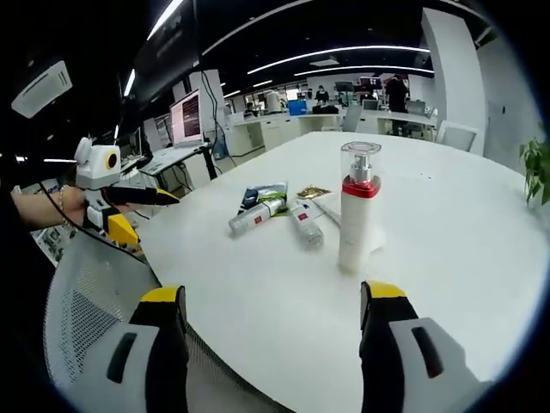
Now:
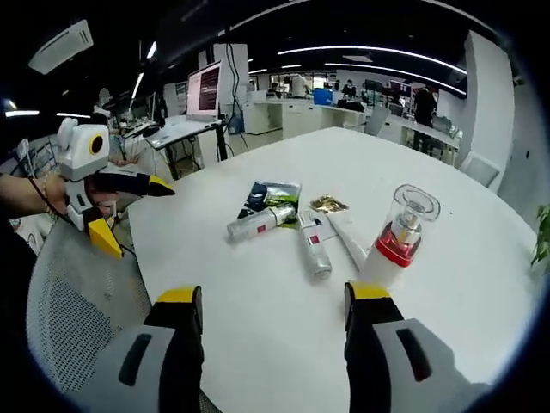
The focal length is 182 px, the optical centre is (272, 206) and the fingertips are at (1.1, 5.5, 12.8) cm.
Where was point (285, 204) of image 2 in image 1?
[276, 198]
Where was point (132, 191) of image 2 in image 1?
[142, 202]
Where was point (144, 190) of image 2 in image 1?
[153, 201]
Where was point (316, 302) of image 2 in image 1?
[313, 265]
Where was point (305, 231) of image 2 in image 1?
[294, 213]
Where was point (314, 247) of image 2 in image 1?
[304, 221]
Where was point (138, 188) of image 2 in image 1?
[147, 200]
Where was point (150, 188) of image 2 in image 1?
[158, 199]
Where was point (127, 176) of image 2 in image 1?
[137, 189]
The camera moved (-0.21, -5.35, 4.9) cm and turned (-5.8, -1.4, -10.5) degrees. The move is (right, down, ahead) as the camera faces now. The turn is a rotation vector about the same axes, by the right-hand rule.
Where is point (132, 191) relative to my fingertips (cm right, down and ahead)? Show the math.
Same point in image 1: (142, 202)
Lens distortion: too large to triangulate
Depth by eye ≈ 21.4 cm
Right of the camera ≈ -21.1 cm
Down from the camera ≈ -2.3 cm
From the fingertips = (right, down, depth) − fingertips = (-21.1, -2.3, 21.4) − (1.1, 5.5, 12.8) = (-22.2, -7.8, 8.6) cm
Between the fingers? no
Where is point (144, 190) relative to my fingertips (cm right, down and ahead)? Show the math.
Same point in image 1: (153, 201)
Lens distortion: too large to triangulate
Depth by eye ≈ 22.5 cm
Right of the camera ≈ -19.3 cm
Down from the camera ≈ -2.5 cm
From the fingertips = (right, down, depth) − fingertips = (-19.3, -2.5, 22.5) − (1.1, 5.5, 12.8) = (-20.4, -8.0, 9.7) cm
Between the fingers? no
